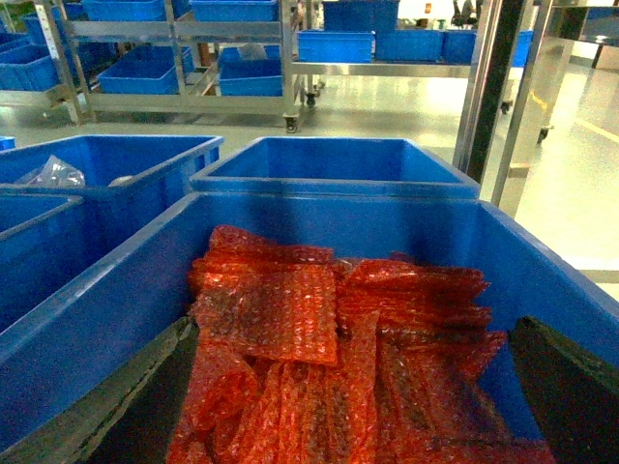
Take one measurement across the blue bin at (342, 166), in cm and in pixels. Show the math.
Physical size ~ 35.9 cm
Edge pixels: (216, 163), (457, 169)
Size in pixels = sqrt((457 - 216)**2 + (169 - 163)**2) = 241 px
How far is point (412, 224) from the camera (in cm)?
47.3
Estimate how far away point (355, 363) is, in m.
0.303
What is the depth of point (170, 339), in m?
0.086
